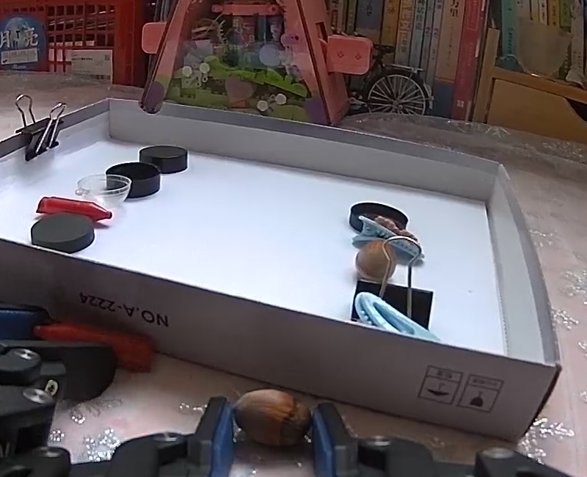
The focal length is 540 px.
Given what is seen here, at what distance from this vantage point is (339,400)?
185 mm

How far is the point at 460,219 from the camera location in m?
0.341

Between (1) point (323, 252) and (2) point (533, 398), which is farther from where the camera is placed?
(1) point (323, 252)

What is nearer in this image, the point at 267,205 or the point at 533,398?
the point at 533,398

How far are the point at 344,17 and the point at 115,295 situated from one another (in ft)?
1.625

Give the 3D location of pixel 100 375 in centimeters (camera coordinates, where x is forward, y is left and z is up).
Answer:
(17.2, 6.5, -4.5)

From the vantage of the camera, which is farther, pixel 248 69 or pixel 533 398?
pixel 248 69

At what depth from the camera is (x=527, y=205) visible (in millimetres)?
395

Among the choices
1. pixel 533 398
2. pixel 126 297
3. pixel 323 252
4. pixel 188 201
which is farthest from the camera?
pixel 188 201

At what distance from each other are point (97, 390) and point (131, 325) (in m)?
0.029

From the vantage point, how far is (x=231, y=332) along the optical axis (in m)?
0.180

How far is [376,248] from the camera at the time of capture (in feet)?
0.848

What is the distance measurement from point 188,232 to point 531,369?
0.615 feet

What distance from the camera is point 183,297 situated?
0.581 feet

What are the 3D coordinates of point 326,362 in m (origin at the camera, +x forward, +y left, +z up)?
(0.177, -0.011, -0.041)

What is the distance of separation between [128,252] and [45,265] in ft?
0.235

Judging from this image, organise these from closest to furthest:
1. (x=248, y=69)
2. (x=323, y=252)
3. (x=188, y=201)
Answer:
(x=323, y=252)
(x=188, y=201)
(x=248, y=69)

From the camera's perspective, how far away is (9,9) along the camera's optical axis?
60.7cm

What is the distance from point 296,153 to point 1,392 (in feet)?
1.001

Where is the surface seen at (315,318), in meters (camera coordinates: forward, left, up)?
(0.169, -0.007, -0.025)

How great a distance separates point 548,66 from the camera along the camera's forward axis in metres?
0.531

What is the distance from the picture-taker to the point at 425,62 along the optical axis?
568 millimetres

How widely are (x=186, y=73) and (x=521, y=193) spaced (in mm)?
319
